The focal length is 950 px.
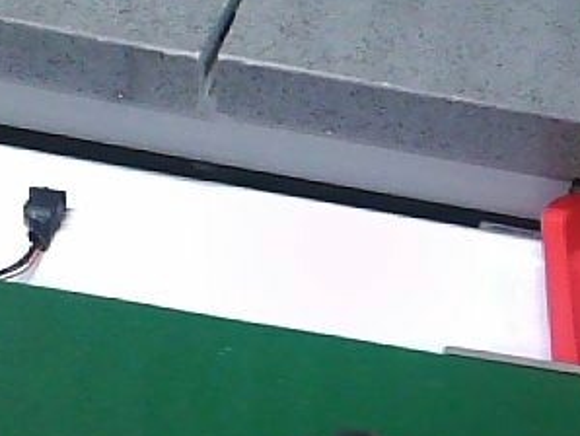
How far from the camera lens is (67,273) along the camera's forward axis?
1.711 feet

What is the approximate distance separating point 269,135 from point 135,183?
0.088 meters

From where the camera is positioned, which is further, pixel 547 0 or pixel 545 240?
pixel 547 0

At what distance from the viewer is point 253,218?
0.565 metres

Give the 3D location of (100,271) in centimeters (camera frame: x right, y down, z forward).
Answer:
(-10.3, 2.9, 52.5)

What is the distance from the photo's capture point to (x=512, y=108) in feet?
1.663

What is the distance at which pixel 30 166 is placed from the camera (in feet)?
1.928

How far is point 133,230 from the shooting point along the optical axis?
55.1 cm

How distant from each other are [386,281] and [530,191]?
0.333ft

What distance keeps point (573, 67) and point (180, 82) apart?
222mm

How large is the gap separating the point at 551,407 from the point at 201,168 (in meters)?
0.284

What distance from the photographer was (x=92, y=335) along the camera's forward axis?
1.310 ft

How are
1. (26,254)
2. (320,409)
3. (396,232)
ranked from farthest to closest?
(396,232) → (26,254) → (320,409)

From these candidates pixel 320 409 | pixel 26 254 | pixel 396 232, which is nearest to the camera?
pixel 320 409

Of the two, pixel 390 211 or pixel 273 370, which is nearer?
pixel 273 370

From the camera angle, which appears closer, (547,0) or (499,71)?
(499,71)

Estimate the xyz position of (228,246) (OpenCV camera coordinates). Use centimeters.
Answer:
(-3.5, 1.6, 54.7)

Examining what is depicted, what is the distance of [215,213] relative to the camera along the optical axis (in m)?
0.567

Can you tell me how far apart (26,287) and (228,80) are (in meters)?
0.174

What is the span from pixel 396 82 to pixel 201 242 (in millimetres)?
142

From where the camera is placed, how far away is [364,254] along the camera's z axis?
1.803 ft

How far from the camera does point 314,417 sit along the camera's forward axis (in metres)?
0.376

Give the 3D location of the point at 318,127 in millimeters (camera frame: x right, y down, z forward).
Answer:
(16, -51, 539)
